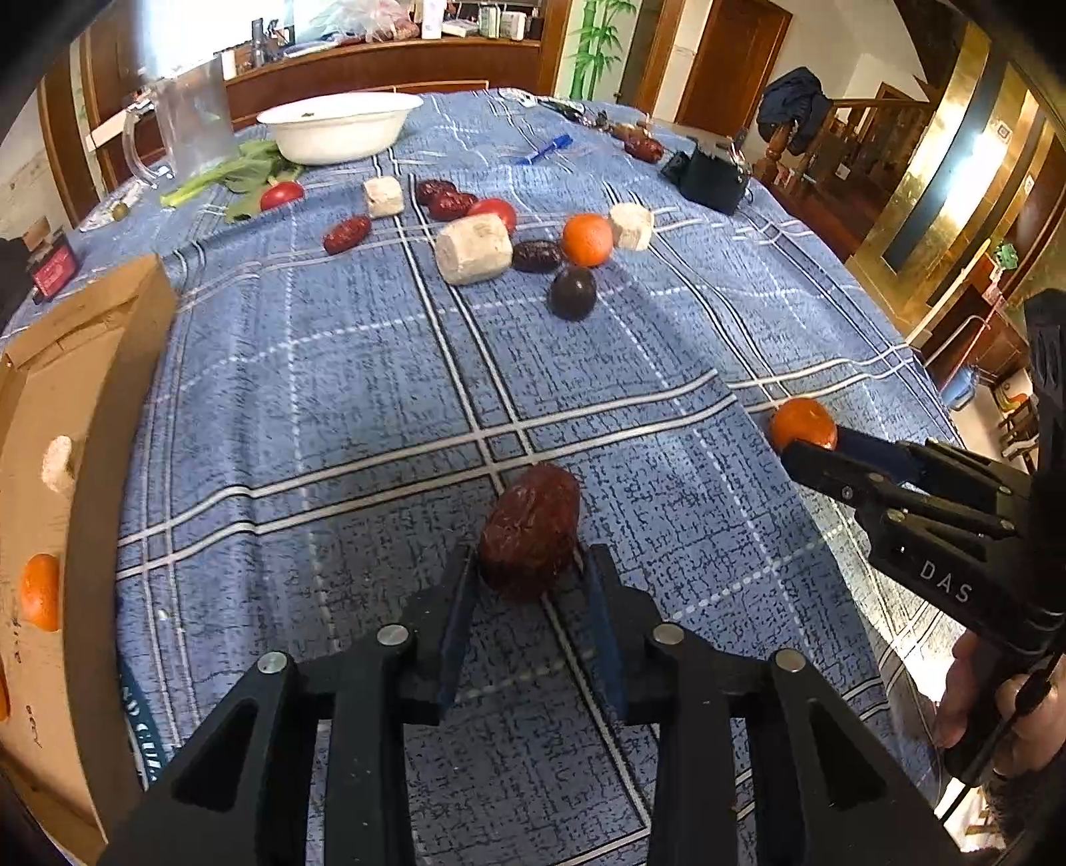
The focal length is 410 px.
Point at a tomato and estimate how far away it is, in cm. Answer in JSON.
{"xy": [490, 206], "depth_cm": 20.2}
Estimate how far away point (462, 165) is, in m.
0.27
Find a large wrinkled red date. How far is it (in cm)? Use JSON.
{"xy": [531, 530], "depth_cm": 11.2}
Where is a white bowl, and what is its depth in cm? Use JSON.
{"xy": [320, 130], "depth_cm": 21.7}
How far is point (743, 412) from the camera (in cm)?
16.1
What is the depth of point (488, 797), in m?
0.09
